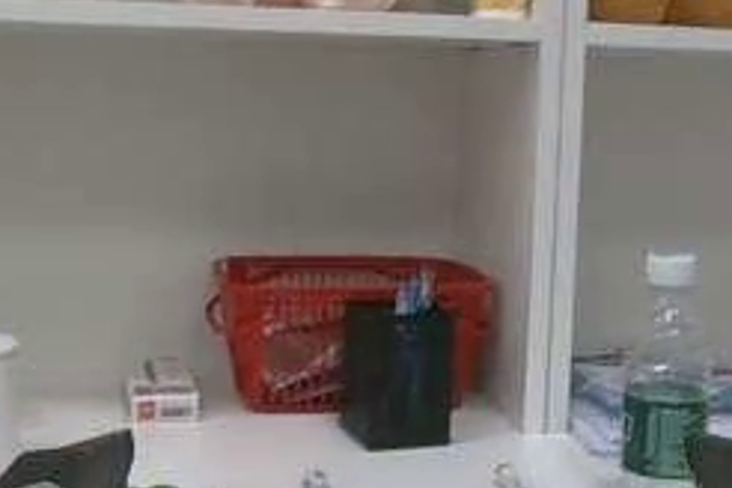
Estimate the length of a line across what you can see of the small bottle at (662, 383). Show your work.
Physical size: about 5.5 cm
Edge pixels: (625, 381), (708, 387)
Size in the image = sqrt((708 - 625)^2 + (387 - 381)^2) = 83 px
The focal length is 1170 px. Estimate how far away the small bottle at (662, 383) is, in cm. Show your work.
Distance from the camera = focal length * physical size / size in the image = 1170 * 5.5 / 83 = 77.5 cm
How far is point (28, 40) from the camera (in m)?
1.111
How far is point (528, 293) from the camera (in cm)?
97.7
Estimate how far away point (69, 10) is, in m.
0.885
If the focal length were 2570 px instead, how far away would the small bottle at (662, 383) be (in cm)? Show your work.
Distance from the camera = focal length * physical size / size in the image = 2570 * 5.5 / 83 = 170.3 cm
